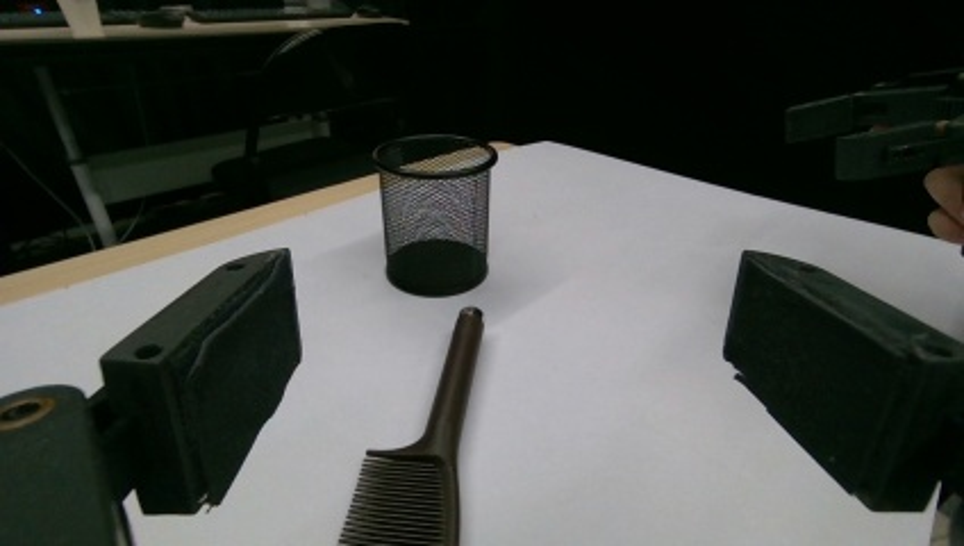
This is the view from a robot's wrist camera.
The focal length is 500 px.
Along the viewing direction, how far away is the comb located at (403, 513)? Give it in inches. About 8.2 inches from the camera.
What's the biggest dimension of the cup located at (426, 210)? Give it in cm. That's around 12.5 centimeters.
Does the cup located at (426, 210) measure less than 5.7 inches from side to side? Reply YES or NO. YES
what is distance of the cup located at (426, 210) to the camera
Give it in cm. 33.8 centimeters.
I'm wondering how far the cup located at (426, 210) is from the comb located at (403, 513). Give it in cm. Roughly 19.4 centimeters.
